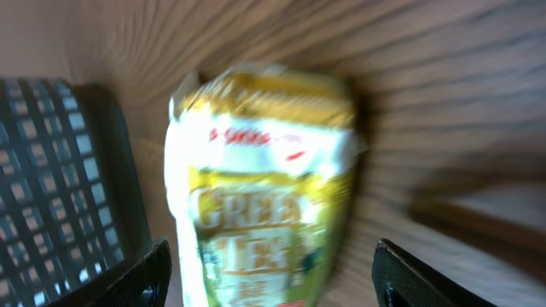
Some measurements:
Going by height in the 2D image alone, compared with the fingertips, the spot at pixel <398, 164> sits higher.
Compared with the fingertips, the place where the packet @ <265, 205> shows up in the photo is higher.
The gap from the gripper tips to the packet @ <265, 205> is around 0.018 m.
